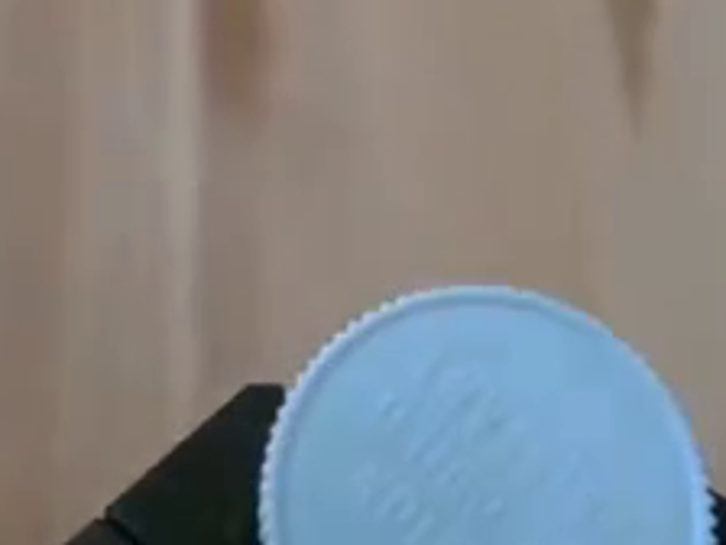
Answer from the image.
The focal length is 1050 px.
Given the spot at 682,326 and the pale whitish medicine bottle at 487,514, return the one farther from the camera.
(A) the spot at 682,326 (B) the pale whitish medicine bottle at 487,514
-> (A) the spot at 682,326
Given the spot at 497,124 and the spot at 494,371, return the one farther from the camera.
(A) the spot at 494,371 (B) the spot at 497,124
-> (B) the spot at 497,124
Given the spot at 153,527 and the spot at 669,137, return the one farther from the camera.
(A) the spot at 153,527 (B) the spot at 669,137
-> (B) the spot at 669,137
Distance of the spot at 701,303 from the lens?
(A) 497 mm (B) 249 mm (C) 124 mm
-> (B) 249 mm
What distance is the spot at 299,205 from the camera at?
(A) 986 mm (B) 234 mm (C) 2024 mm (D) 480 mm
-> (B) 234 mm
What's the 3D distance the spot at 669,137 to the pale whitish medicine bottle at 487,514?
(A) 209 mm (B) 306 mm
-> (A) 209 mm
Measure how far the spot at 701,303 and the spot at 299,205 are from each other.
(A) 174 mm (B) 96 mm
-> (B) 96 mm
